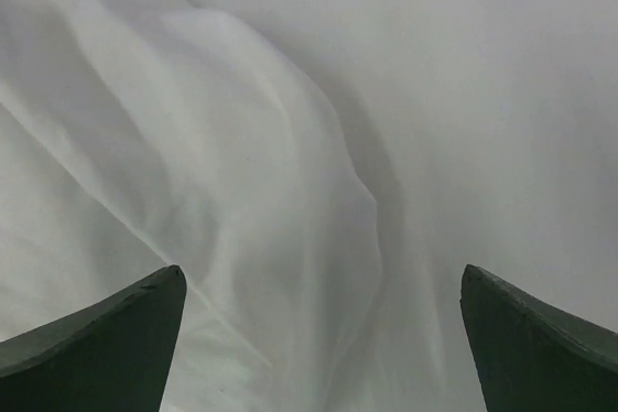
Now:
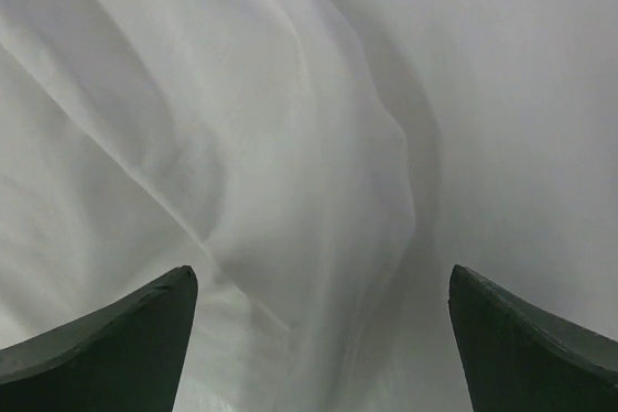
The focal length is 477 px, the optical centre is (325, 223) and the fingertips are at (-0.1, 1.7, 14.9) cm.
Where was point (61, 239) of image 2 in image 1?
[72, 288]
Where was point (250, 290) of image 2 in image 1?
[238, 328]
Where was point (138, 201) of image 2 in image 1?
[141, 257]
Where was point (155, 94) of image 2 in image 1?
[160, 160]
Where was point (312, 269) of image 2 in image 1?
[293, 309]
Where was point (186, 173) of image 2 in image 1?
[182, 228]
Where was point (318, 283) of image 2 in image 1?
[299, 321]
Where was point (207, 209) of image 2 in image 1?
[201, 259]
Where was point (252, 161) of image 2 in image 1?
[241, 216]
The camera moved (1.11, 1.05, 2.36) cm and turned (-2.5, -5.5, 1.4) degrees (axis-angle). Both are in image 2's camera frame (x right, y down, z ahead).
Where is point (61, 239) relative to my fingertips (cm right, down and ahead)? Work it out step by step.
In image 1: (72, 288)
Lens distortion: small
Without the rotation = (72, 288) rotated by (2.5, 5.5, -1.4) degrees = (130, 270)
Shift in x = 130 − 61 = 69 px
Pixels from centre = 130 − 325 = -195 px
Depth = (focal length × move right − pixels from centre × move ahead) ÷ shift = (477 × 1.11 − (-195) × 2.36) ÷ 69 = (529.47 − (-460.2)) ÷ 69 = 989.67 ÷ 69 = 14.3 cm
Right of the camera = (x − centre x) × depth ÷ focal length = (61 − 325) × 14.3 ÷ 477 = -7.9 cm
Down from the camera = (y − centre y) × depth ÷ focal length = (239 − 223) × 14.3 ÷ 477 = 0.5 cm
From the fingertips = (right, down, depth) − fingertips = (-7.9, 0.5, 14.3) − (-0.1, 1.7, 14.9) = (-7.8, -1.2, -0.6) cm
Is that point where the fingertips would close? no
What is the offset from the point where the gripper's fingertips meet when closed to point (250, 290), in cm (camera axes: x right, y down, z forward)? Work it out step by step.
In image 1: (238, 328)
Lens distortion: small
Without the rotation = (238, 328) rotated by (2.5, 5.5, -1.4) degrees = (287, 307)
Shift in x = 287 − 250 = 37 px
Pixels from centre = 287 − 325 = -38 px
Depth = (focal length × move right − pixels from centre × move ahead) ÷ shift = (477 × 1.11 − (-38) × 2.36) ÷ 37 = (529.47 − (-89.68)) ÷ 37 = 619.15 ÷ 37 = 16.7 cm
Right of the camera = (x − centre x) × depth ÷ focal length = (250 − 325) × 16.7 ÷ 477 = -2.6 cm
Down from the camera = (y − centre y) × depth ÷ focal length = (290 − 223) × 16.7 ÷ 477 = 2.3 cm
From the fingertips = (right, down, depth) − fingertips = (-2.6, 2.3, 16.7) − (-0.1, 1.7, 14.9) = (-2.5, 0.6, 1.8) cm
Is that point where the fingertips would close? maybe
